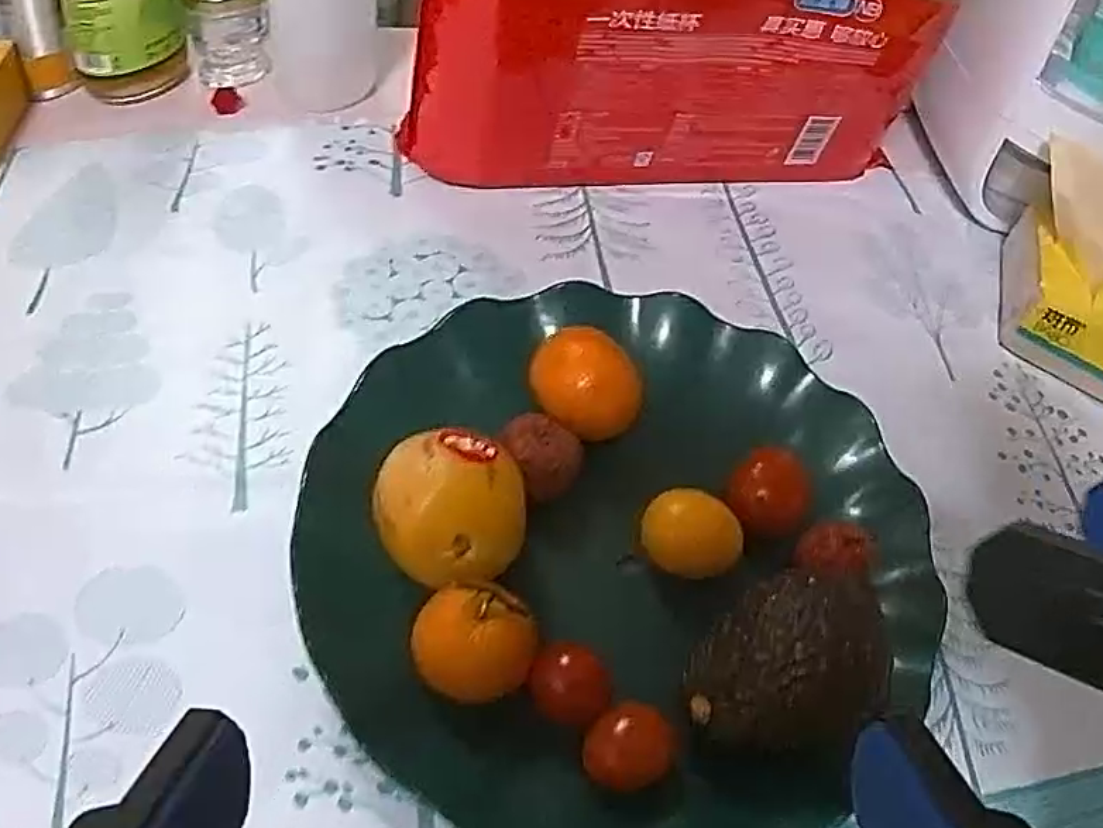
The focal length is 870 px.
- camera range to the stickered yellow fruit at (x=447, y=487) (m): 0.27
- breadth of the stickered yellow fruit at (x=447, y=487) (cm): 5
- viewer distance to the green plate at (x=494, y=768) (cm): 27
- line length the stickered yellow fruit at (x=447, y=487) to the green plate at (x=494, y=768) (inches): 4
